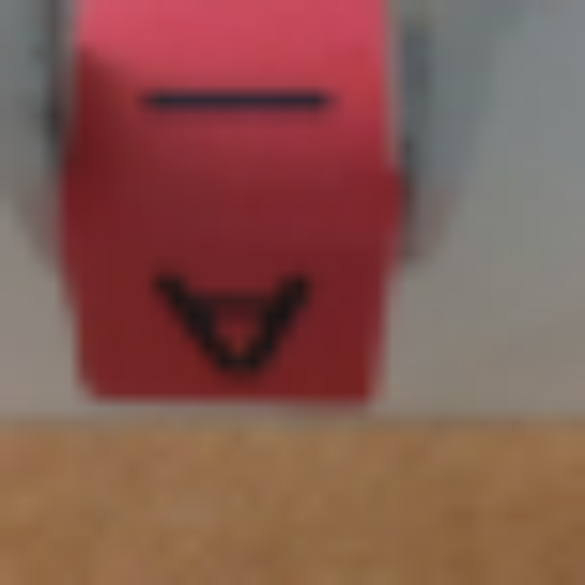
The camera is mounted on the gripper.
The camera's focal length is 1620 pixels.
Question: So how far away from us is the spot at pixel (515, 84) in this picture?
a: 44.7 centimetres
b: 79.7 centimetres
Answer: a

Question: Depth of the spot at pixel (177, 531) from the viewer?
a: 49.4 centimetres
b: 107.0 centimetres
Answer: a

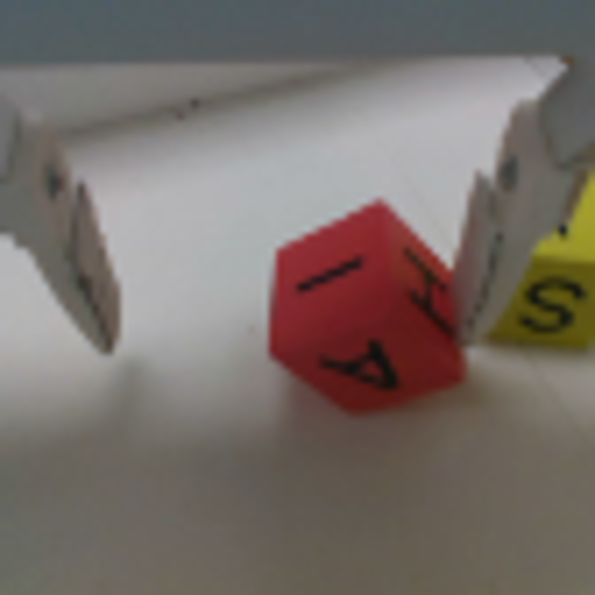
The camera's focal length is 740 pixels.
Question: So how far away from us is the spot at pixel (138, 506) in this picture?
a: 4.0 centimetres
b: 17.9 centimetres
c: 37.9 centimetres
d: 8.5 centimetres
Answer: b

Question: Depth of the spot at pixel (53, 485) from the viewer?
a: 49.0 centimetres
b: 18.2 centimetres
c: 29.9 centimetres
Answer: b

